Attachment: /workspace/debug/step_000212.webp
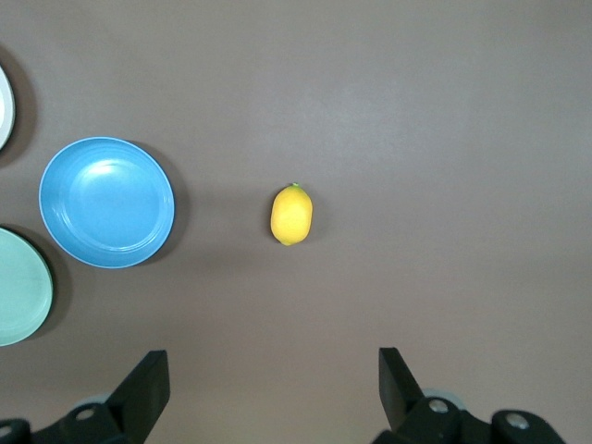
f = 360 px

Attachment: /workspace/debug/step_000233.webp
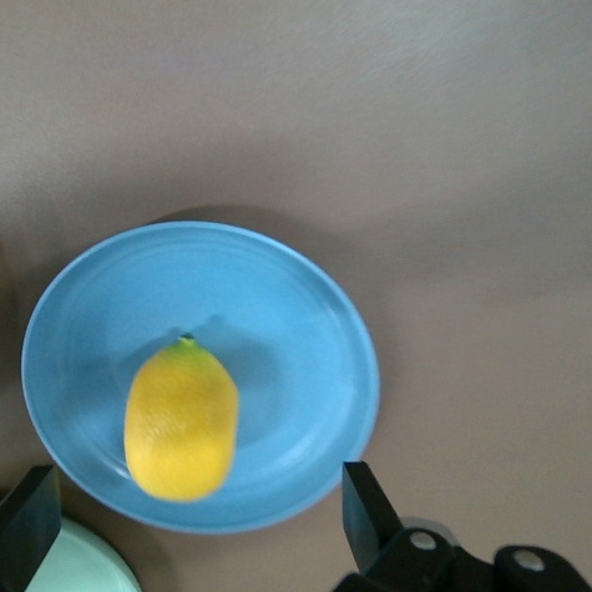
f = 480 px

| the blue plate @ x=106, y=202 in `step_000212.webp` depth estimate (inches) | 22 |
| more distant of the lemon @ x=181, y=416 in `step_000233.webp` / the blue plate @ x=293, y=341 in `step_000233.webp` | blue plate |
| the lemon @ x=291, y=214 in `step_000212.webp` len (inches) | 3 |
